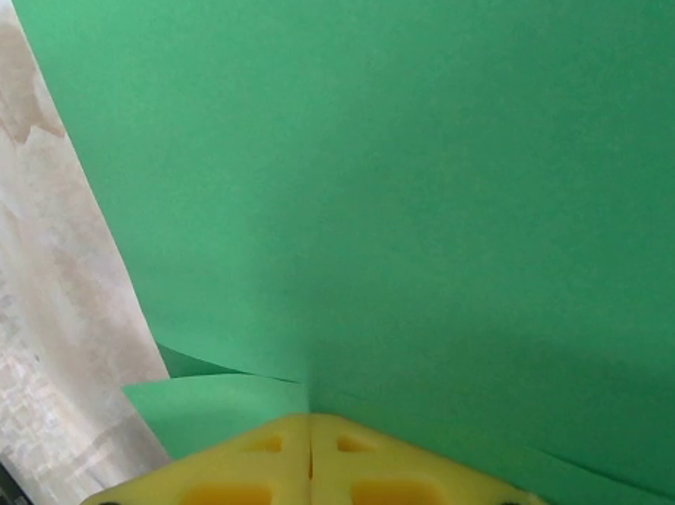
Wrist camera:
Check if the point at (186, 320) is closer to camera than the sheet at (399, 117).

No

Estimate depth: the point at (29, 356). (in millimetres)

About 225 mm

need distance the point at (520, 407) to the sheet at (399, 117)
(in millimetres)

About 34 mm

